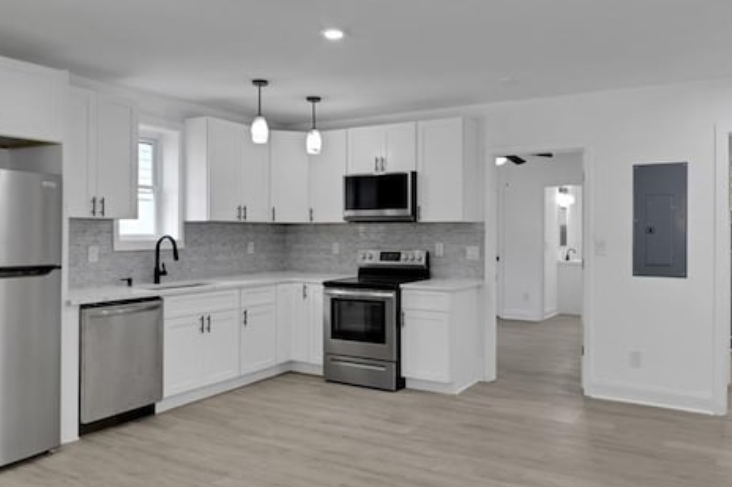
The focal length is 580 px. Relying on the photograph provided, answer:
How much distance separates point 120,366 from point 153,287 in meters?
0.73

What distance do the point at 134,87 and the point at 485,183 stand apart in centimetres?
301

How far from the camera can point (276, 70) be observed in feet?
13.8

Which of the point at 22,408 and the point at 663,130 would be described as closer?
the point at 22,408

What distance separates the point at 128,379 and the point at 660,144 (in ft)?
14.0

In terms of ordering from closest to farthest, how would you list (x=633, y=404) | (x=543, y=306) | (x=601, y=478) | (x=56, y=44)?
1. (x=601, y=478)
2. (x=56, y=44)
3. (x=633, y=404)
4. (x=543, y=306)

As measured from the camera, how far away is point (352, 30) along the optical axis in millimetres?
3346

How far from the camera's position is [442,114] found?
213 inches

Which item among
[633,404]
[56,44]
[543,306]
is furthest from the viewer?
[543,306]

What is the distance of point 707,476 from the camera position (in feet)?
10.0

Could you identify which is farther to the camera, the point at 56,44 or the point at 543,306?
the point at 543,306

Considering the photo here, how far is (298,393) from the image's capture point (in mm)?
4954

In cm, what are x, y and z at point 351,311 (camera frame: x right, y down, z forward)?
(-12, 59, 517)

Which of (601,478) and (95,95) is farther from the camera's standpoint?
(95,95)

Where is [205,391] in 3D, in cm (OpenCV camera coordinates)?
(-128, 120, 487)

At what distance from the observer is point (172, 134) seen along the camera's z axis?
17.3ft

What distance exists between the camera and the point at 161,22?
10.9ft

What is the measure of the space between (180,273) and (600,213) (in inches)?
143

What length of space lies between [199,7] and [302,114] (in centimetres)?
270

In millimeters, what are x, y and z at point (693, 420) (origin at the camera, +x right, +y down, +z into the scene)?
(2351, 1270, 4012)

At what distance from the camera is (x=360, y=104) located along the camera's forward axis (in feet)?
17.3

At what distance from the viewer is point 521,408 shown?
4.37 meters

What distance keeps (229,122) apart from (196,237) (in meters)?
1.09
